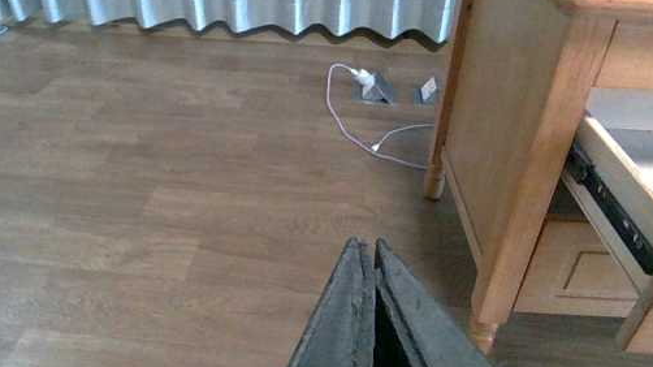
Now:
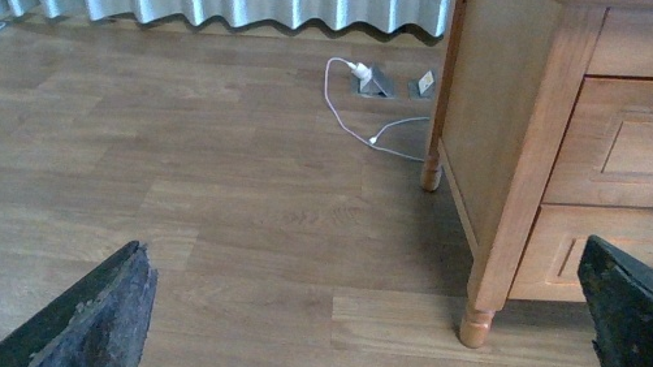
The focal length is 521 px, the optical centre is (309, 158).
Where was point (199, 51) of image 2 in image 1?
[201, 56]
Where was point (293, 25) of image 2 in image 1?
[295, 30]
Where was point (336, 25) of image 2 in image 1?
[338, 31]
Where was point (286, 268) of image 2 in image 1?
[288, 278]
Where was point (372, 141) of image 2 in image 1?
[375, 148]
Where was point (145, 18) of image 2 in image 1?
[147, 23]
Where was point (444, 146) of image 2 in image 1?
[447, 154]
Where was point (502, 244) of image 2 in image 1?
[507, 256]
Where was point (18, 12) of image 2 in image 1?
[20, 16]
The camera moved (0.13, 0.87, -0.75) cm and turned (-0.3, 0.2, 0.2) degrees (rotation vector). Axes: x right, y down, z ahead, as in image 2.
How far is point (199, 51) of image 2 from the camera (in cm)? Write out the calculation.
In image 1: (201, 56)
Lens distortion: small
Without the rotation = (201, 56) rotated by (0.3, -0.2, -0.2) degrees = (199, 53)
Shift in y = 53 - 51 = 2 px, too small to triangulate
Depth by eye ≈ 159.8 cm
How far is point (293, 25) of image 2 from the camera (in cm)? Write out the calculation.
In image 1: (295, 30)
Lens distortion: small
Without the rotation = (295, 30) rotated by (0.3, -0.2, -0.2) degrees = (293, 27)
Shift in y = 27 - 25 = 2 px, too small to triangulate
Depth by eye ≈ 171.3 cm
